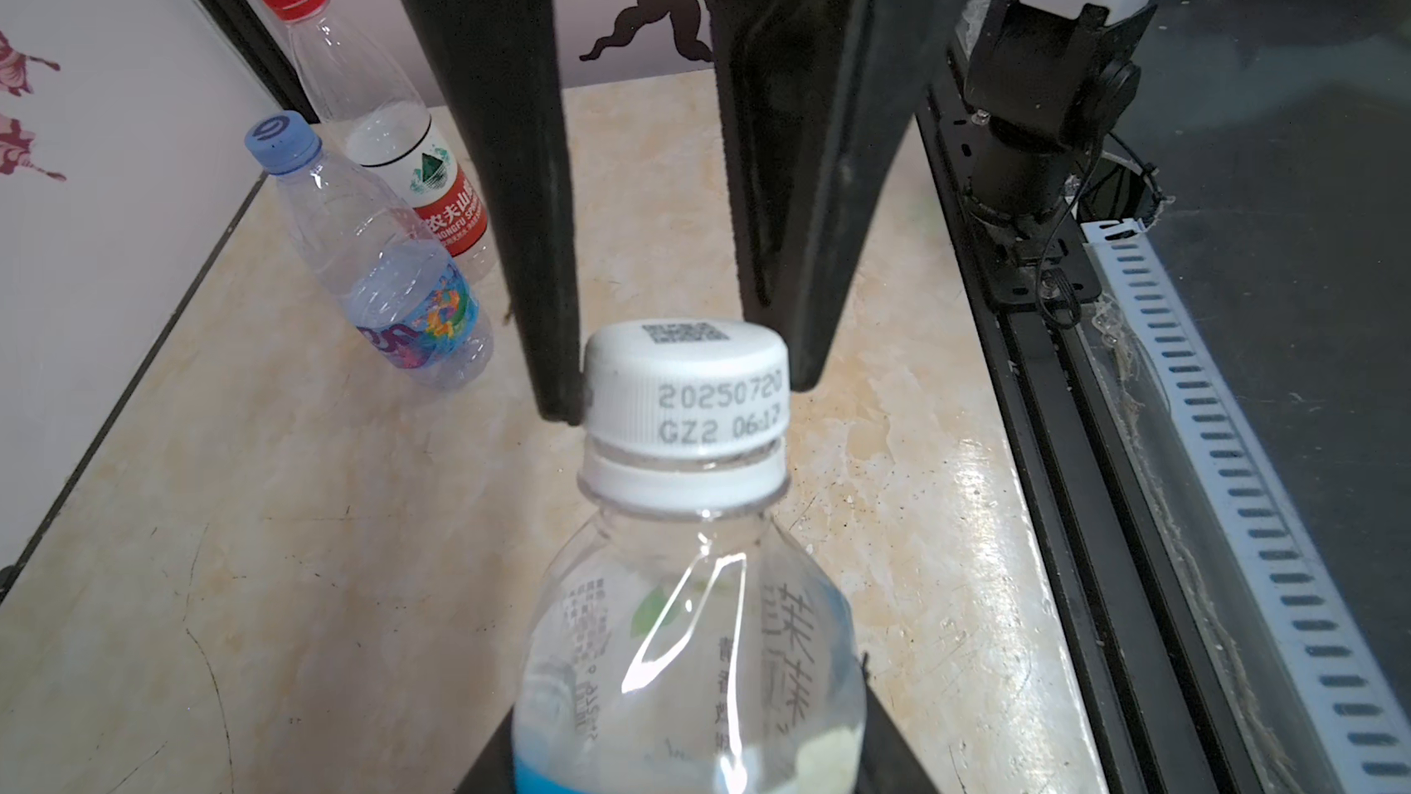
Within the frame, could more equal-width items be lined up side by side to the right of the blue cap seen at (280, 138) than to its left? yes
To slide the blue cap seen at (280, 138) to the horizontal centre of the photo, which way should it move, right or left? right
